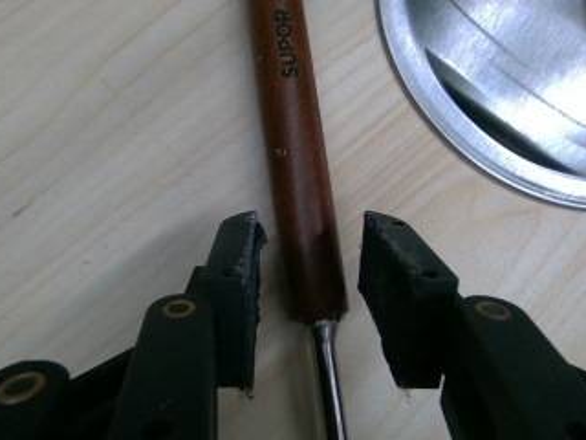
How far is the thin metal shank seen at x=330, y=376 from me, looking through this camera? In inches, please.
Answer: 4.5 in
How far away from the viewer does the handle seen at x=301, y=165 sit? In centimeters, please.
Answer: 11.7 cm
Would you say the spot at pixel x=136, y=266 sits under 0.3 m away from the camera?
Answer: Yes
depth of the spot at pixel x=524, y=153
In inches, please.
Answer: 5.3 in
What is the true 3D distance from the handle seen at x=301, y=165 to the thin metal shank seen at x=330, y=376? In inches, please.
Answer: 2.4 in
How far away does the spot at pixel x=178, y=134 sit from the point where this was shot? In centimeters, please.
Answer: 12.6 cm
